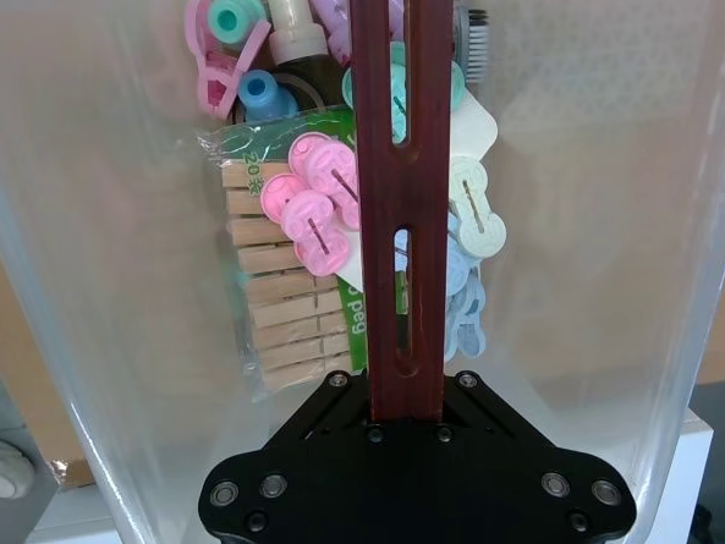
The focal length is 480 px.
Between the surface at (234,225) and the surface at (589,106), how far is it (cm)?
Approximately 20 cm
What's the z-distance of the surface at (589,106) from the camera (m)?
Approximately 0.26 m
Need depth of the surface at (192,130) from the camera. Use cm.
Approximately 24 cm
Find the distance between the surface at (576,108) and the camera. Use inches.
Approximately 10 in
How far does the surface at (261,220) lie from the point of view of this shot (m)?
Approximately 0.24 m
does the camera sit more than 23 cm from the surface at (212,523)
No
